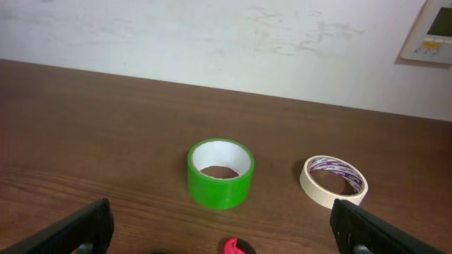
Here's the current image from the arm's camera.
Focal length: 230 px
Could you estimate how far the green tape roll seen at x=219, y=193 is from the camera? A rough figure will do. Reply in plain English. 0.28 meters, roughly.
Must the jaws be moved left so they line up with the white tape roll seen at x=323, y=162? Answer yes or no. No.
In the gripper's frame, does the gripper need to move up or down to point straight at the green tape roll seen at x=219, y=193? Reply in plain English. Go down.
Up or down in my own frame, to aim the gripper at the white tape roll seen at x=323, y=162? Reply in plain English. Shift down.
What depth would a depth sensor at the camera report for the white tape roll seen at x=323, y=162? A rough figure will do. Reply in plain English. Its depth is about 0.37 meters.
